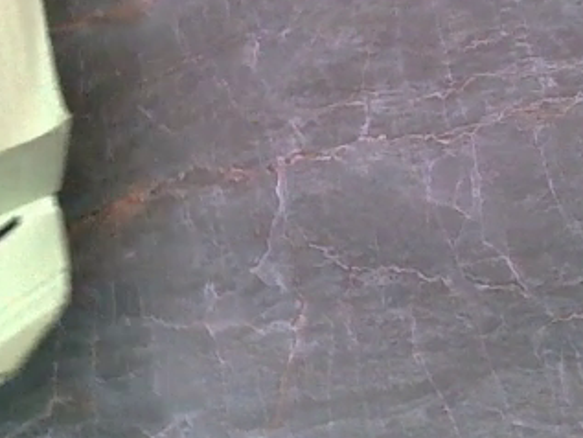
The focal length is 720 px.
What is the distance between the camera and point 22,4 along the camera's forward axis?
274mm

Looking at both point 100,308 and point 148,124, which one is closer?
point 100,308

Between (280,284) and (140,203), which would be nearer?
(280,284)

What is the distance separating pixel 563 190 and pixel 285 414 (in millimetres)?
114

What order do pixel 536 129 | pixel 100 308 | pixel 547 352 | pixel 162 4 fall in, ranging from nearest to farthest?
1. pixel 547 352
2. pixel 536 129
3. pixel 100 308
4. pixel 162 4

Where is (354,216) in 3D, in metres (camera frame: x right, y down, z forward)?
(0.022, -0.001, 0.250)

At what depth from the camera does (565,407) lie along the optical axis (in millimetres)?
208

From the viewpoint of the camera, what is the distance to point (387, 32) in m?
0.277

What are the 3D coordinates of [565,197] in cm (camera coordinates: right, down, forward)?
(8.9, -0.7, 23.1)

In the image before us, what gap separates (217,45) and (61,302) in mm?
123

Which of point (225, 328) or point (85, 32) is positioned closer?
point (225, 328)

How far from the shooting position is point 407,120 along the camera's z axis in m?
0.259

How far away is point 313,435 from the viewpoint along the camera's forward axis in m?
0.225

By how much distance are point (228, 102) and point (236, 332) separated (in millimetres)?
93

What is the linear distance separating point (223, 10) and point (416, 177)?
0.393 ft

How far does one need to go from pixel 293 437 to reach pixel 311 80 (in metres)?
0.130

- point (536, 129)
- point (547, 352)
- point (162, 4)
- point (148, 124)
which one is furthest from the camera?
point (162, 4)

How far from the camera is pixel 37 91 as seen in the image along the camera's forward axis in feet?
0.819

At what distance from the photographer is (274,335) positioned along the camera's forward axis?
24.1cm

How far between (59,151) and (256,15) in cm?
10.7

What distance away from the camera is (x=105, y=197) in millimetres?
283

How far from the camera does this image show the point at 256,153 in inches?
10.70

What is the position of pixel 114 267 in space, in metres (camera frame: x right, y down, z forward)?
(-0.064, 0.017, 0.269)
